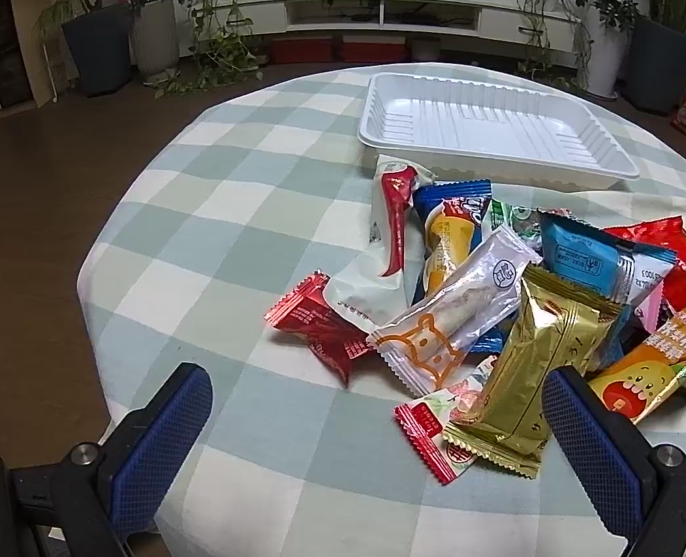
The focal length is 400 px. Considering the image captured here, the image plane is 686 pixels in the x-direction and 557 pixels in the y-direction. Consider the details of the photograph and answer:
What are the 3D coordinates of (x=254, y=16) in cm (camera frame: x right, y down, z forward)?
(-46.9, -129.3, 167.4)

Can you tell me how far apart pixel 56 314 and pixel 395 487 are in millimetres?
1100

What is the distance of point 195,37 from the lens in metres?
1.70

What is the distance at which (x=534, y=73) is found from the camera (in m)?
1.66

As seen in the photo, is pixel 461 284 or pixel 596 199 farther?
pixel 596 199

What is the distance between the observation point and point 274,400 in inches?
7.96

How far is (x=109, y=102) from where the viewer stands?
74.67 inches

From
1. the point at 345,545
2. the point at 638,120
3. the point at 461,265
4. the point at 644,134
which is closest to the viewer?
the point at 345,545

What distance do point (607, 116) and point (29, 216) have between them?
70.27 inches

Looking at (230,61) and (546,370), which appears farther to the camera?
(230,61)

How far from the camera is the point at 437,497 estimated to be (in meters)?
0.16

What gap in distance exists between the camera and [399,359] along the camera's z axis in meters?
0.20

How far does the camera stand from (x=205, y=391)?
0.341 feet

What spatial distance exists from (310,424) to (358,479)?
37 mm

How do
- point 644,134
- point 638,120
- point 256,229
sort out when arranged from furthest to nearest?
point 638,120
point 644,134
point 256,229

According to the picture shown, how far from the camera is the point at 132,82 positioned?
2.07 m

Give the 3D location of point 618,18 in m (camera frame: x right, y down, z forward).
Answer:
(1.362, -1.300, 1.350)

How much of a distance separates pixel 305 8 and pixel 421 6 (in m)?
0.62

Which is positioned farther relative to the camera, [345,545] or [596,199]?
[596,199]

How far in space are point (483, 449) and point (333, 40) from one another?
2170mm

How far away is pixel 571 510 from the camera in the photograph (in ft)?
0.48

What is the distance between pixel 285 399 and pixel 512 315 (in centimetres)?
12.9

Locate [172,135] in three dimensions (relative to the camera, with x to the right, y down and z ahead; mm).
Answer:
(-721, -580, 1503)
